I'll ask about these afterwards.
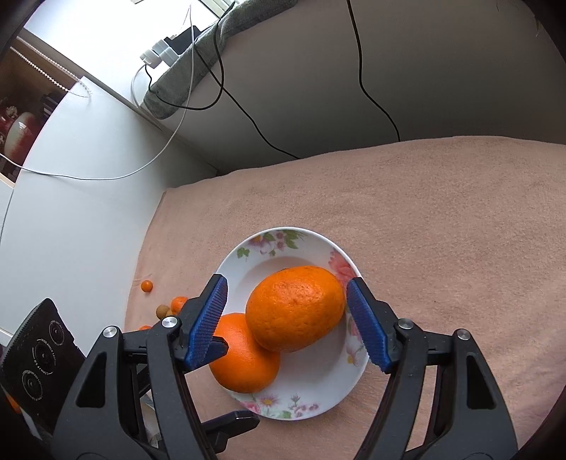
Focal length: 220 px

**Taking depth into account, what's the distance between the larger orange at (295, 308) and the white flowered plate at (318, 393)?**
3.4 inches

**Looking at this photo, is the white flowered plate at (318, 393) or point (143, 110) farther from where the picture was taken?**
Point (143, 110)

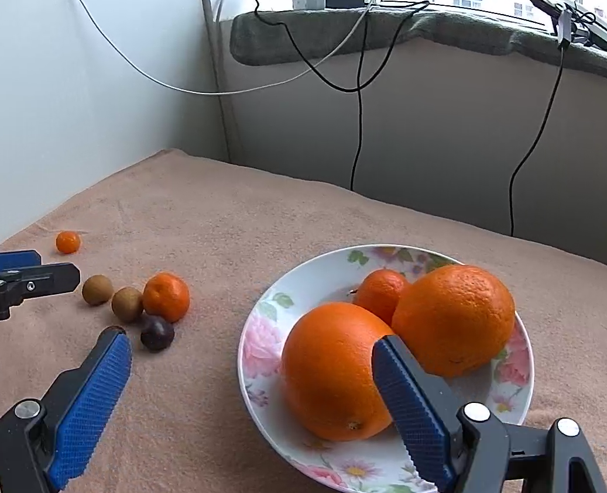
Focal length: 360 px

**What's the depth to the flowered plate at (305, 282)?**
9.8 inches

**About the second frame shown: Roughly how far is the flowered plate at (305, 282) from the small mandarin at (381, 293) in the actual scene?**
2.3 inches

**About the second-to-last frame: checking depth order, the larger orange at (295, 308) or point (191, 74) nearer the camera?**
The larger orange at (295, 308)

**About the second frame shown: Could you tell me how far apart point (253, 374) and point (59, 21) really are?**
17.7 inches

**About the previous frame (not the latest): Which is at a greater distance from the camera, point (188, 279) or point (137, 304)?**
Point (137, 304)

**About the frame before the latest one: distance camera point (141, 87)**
15.0 inches

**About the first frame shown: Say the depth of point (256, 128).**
16.1 inches

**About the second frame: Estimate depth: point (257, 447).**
6.9 inches

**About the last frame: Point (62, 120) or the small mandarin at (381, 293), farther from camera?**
Point (62, 120)

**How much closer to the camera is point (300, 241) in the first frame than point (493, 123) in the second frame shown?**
7.6 inches

